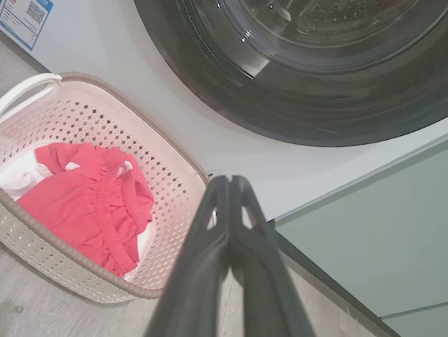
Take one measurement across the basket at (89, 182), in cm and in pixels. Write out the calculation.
Actual size ≈ 26.1 cm
Edges: (29, 264), (141, 112)
Size in the image = √((141 − 29)² + (264 − 112)²) = 189 px
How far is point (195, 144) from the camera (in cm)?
61.3
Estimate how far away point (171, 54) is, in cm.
46.6
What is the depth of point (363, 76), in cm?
44.3
